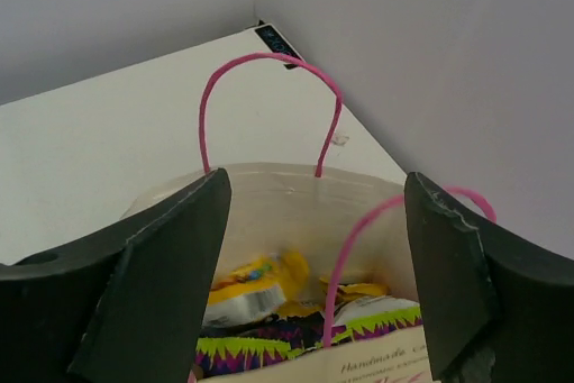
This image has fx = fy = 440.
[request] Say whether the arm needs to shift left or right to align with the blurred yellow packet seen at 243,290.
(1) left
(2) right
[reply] 1
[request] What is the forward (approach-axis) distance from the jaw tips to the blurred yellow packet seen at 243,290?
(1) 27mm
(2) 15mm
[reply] 1
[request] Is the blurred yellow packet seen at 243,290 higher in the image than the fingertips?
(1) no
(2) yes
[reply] 1
